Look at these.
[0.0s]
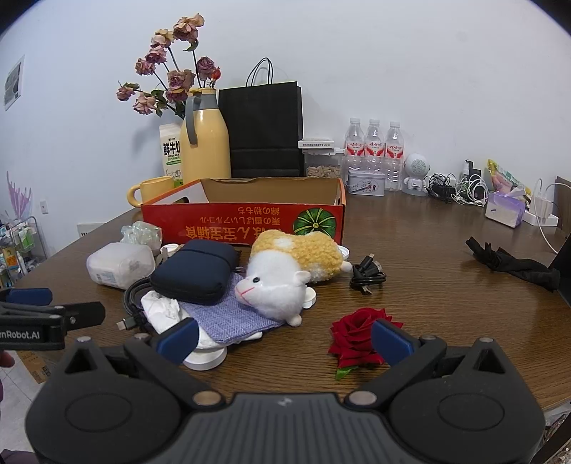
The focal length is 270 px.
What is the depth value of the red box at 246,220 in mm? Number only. 371
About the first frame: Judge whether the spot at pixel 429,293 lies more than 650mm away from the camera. No.
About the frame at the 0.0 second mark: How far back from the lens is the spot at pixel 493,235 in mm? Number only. 450
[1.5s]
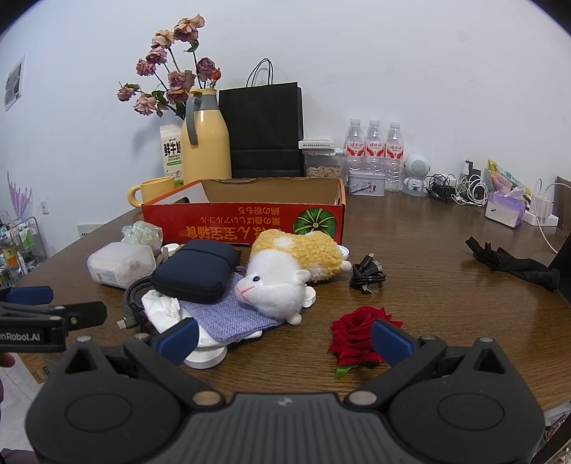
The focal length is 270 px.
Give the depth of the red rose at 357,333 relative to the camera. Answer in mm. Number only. 188
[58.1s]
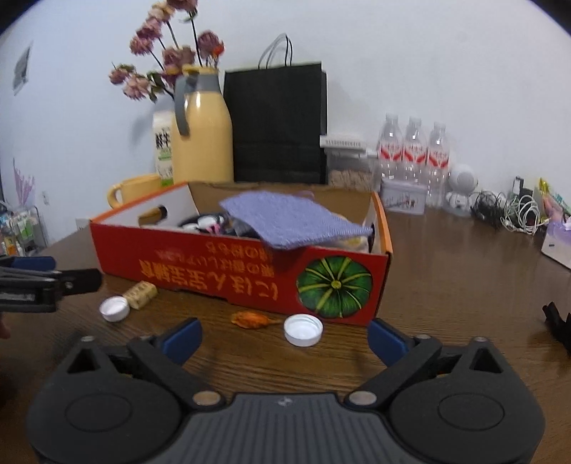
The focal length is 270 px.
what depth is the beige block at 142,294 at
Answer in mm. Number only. 234
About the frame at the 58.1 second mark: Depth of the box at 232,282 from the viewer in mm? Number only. 229
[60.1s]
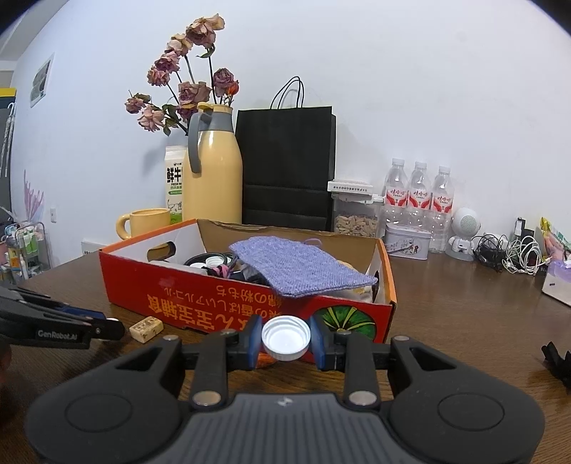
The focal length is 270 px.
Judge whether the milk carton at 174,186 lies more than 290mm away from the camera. Yes.
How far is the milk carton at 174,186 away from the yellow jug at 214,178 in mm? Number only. 188
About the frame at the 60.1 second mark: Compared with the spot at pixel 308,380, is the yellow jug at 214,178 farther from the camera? Yes.
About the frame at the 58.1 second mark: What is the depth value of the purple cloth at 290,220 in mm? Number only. 226
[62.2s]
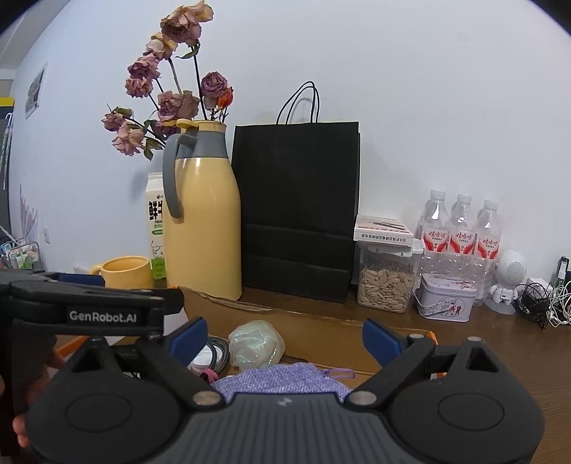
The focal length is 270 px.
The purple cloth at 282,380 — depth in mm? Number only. 173
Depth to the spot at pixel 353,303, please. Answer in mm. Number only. 480
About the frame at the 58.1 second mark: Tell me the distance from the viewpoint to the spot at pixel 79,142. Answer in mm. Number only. 855
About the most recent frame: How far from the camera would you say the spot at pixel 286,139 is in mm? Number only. 463
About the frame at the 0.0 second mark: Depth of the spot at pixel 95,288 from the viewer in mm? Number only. 296
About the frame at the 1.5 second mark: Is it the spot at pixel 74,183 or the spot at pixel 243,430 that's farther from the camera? spot at pixel 74,183
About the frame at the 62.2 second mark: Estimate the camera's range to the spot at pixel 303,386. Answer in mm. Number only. 170
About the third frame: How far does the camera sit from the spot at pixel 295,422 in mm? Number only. 48
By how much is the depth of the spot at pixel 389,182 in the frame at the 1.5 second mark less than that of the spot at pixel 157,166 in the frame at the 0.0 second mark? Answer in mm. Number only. 158
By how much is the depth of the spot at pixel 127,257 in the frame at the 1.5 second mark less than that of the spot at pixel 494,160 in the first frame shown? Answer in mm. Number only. 399
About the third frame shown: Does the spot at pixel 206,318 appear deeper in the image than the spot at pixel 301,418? Yes.
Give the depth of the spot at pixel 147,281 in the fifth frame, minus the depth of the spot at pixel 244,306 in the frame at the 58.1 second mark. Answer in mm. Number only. 173
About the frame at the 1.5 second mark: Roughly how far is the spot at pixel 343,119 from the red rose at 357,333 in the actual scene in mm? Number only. 765
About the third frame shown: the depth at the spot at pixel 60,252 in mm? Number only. 346
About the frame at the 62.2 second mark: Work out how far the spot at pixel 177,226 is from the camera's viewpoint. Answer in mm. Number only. 388
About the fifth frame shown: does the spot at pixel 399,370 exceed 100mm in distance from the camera No.
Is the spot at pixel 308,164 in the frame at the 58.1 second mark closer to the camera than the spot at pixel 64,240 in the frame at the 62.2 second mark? Yes.
